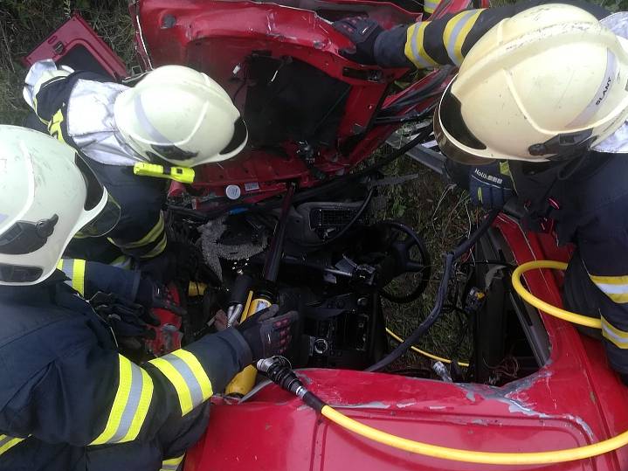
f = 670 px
Looking at this photo, what's the depth of point (362, 100)?
[A] 9.0 ft
[B] 6.1 ft
B
How much distance separates the camera from the white helmet at pixel (179, 118)?
[A] 2.3 ft
[B] 1.5 ft
[C] 3.5 ft
[D] 5.4 ft
D
Quick sanity check: the hydraulic rescue tool at pixel (262, 292) more than 4 ft out from the camera?
[A] Yes
[B] No
A
What distance separates point (17, 315) from the camera?
[A] 4.0 ft
[B] 7.6 ft
A
What's the camera depth reading for the firefighter at pixel (135, 137)?
[A] 5.5 ft
[B] 2.7 ft
[C] 1.3 ft
[D] 11.1 ft
A
So how far away from us is point (145, 114) in this picture?
[A] 5.4 ft
[B] 21.0 ft
[C] 10.6 ft
A
Would you say point (354, 248) sits under 5 ft away from the camera?
[A] No
[B] Yes
A
